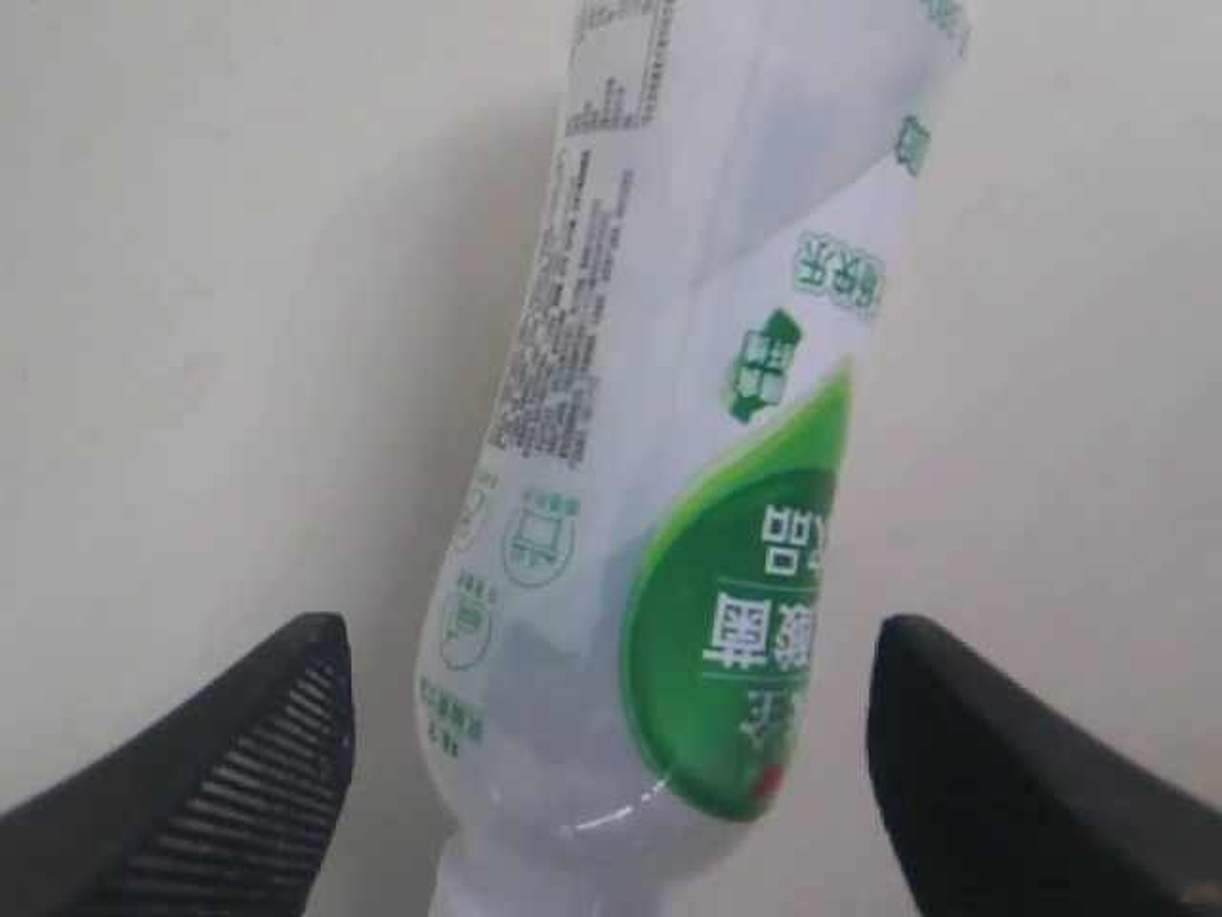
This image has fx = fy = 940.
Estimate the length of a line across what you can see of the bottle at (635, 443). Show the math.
Actual size ≈ 5.3 cm
Edge pixels: (495, 409), (834, 492)
Size in pixels = √((834 − 495)² + (492 − 409)²) = 349 px
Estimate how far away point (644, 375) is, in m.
0.130
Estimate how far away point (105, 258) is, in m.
0.207
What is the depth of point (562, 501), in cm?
13.2
